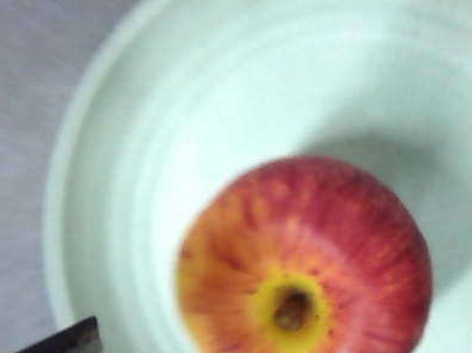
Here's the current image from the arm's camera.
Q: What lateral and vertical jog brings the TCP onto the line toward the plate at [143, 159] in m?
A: left 0.057 and up 0.024
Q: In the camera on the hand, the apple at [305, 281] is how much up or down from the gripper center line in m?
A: up 0.014
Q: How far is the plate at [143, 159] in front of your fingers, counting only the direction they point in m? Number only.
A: 0.084
